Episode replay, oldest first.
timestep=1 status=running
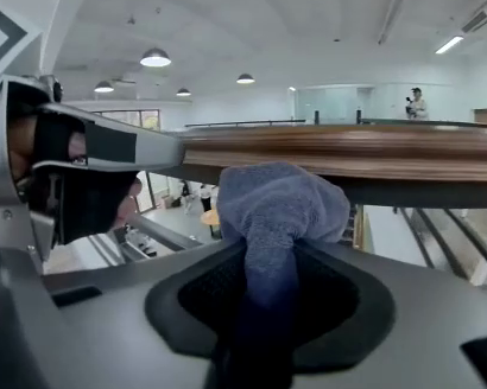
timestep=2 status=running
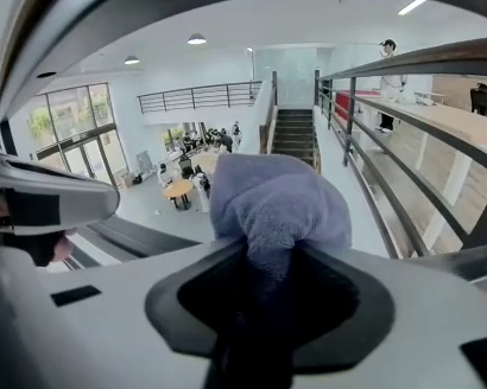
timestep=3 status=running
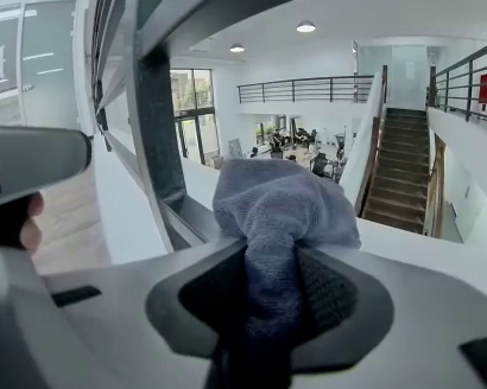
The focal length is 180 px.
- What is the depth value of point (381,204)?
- About 312 cm from the camera.
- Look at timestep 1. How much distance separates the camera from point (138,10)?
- Close to 231 cm.
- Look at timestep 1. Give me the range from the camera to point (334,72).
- It's roughly 460 cm from the lens.
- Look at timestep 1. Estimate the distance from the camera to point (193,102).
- 819 cm from the camera.
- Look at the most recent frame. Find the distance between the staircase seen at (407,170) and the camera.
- It's roughly 304 cm from the lens.
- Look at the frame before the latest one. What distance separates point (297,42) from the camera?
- Roughly 422 cm.
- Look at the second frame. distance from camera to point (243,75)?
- The depth is 558 cm.
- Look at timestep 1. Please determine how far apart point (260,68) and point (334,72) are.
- 277 cm
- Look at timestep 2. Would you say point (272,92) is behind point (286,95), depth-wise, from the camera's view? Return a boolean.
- False
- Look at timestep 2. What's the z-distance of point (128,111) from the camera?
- I'd say 712 cm.
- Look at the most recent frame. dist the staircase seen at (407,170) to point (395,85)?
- Somewhere around 428 cm.
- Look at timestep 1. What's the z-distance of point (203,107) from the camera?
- Maybe 796 cm.
